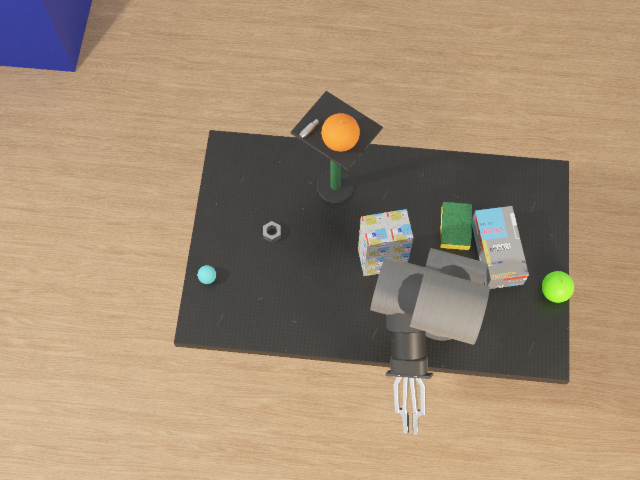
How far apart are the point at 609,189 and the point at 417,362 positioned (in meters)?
1.588

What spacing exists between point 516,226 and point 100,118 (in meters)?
1.725

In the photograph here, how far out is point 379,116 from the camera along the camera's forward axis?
314.2 centimetres

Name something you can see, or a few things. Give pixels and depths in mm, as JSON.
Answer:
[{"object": "box", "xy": [384, 239], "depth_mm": 1822}, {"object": "nut", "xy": [269, 227], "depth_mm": 2016}]

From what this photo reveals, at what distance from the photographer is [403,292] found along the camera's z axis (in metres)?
1.649

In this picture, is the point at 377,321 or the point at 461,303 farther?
the point at 377,321

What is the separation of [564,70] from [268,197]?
5.237ft

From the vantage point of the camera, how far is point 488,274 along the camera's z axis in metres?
1.927

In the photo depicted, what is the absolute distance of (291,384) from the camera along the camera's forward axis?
2.783m

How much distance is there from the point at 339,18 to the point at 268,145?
1342mm

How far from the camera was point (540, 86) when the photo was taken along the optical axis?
318.4 cm

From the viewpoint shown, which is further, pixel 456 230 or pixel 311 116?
pixel 456 230

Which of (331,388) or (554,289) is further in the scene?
(331,388)

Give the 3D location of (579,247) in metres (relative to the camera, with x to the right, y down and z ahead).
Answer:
(0.846, 0.024, 2.950)

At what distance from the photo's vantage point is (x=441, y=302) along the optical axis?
60.40 inches

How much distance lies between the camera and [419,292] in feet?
5.051

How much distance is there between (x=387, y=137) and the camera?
10.203 ft

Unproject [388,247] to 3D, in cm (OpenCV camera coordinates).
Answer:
(14.0, 1.5, 184.8)
